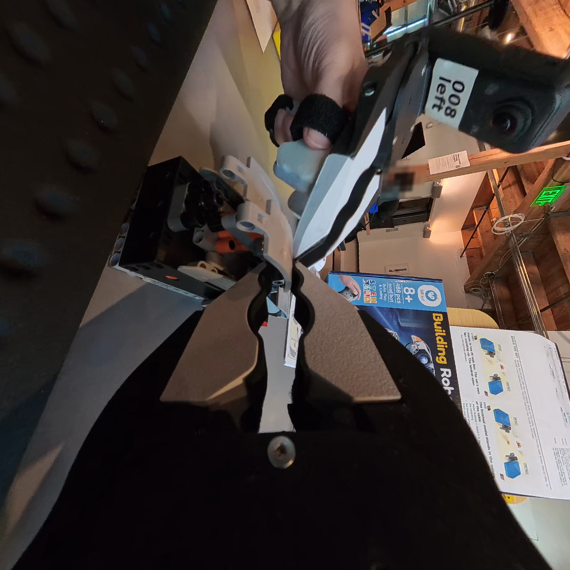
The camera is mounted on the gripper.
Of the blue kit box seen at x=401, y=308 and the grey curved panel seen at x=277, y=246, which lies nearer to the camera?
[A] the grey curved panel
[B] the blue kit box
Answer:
A
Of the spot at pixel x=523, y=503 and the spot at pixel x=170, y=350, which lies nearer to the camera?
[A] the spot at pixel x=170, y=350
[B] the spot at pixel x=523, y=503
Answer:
A
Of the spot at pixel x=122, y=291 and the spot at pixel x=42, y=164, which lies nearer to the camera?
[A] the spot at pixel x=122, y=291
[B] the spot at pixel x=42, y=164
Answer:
B
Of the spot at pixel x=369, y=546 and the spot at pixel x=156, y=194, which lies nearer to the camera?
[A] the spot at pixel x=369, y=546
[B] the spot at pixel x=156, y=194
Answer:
A
